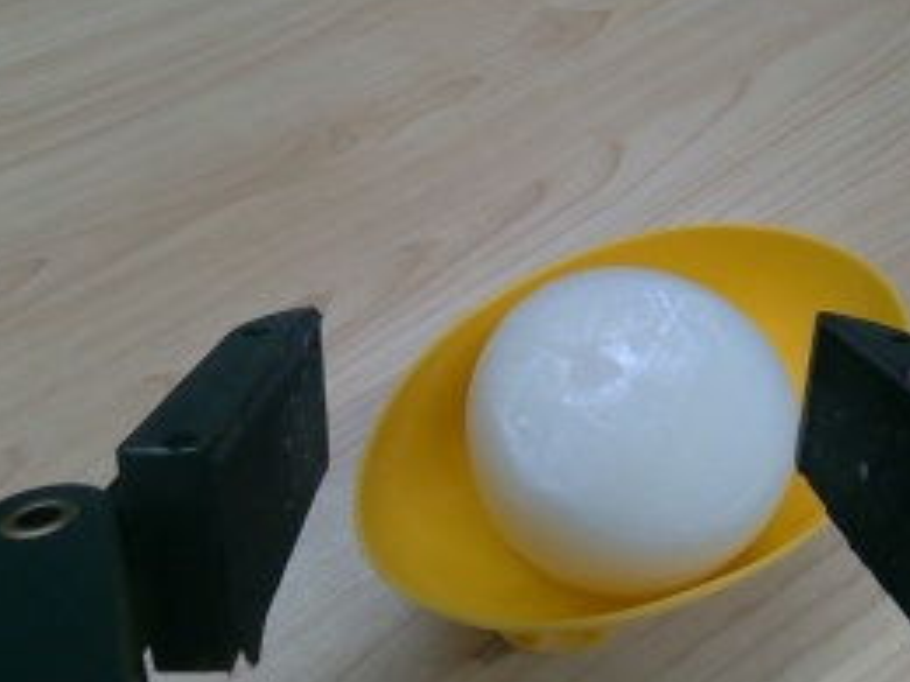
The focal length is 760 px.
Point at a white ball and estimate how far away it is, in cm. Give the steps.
Pixel: (631, 396)
Edges: (633, 271), (633, 592)
Apparent span = 592 − 271 = 321 px
Physical span ≈ 6.4 cm
Distance from the camera = focal length × physical span / apparent span = 760 × 6.4 / 321 = 15.2 cm
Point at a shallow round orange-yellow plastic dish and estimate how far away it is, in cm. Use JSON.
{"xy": [435, 550], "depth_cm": 15.2}
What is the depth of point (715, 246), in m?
0.179
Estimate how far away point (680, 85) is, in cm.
28.8
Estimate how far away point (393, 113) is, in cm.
27.8
